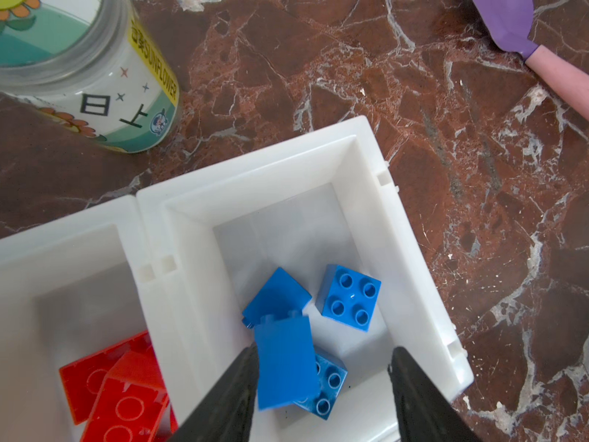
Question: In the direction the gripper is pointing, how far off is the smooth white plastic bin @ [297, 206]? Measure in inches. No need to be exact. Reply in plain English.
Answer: Ignoring sideways offset, the smooth white plastic bin @ [297, 206] is ahead of the fingertips along the tool axis by 5 in.

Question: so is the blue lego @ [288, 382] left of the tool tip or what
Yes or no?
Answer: yes

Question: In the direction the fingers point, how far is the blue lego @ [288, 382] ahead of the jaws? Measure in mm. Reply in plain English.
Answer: Ignoring sideways offset, the blue lego @ [288, 382] is ahead of the fingertips along the tool axis by 19 mm.

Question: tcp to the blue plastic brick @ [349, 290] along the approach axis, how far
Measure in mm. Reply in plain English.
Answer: Depth-wise, along the approach, the blue plastic brick @ [349, 290] lies in front of the fingers by 61 mm.

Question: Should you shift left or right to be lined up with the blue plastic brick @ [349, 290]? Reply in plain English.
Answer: Aligning the TCP with the blue plastic brick @ [349, 290] requires a shift to the right.

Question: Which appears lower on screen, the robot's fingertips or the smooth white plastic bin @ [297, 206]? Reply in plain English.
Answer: In the picture, the robot's fingertips appear lower than the smooth white plastic bin @ [297, 206].

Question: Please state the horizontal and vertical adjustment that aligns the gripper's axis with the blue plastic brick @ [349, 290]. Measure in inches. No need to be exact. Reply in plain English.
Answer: The alignment correction needed for the blue plastic brick @ [349, 290] in the tool frame is 1 in right and 1 in down.

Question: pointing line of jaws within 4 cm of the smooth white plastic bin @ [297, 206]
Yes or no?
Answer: yes

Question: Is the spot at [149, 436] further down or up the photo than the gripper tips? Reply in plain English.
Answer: The spot at [149, 436] is further down in the photo.

